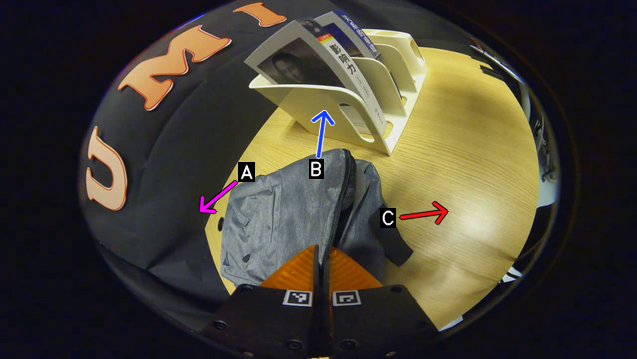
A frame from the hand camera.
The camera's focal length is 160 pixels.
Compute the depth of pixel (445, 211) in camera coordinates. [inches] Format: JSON {"answer_in": 5.8}
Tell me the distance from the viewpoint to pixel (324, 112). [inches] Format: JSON {"answer_in": 7.9}
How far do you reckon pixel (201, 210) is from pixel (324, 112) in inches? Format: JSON {"answer_in": 24.4}
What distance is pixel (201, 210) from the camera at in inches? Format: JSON {"answer_in": 20.1}
